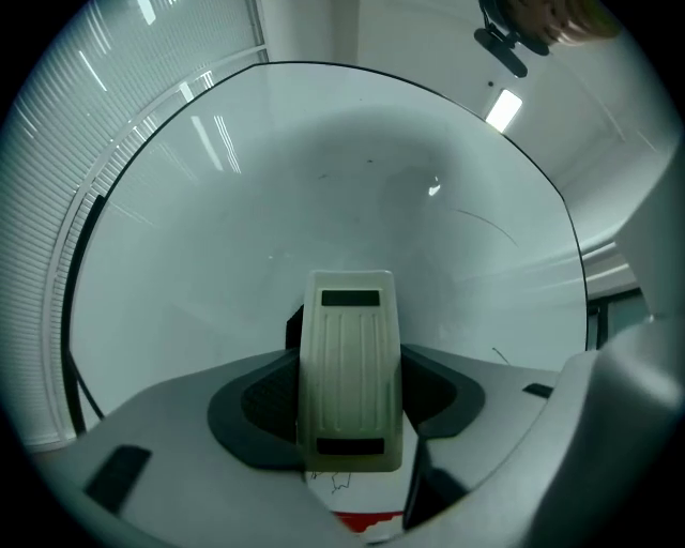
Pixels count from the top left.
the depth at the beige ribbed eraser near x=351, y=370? approx. 75 millimeters
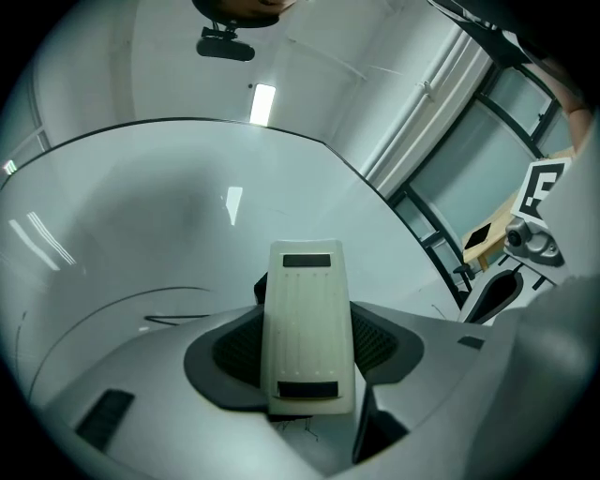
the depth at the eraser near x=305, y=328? approx. 85 millimeters
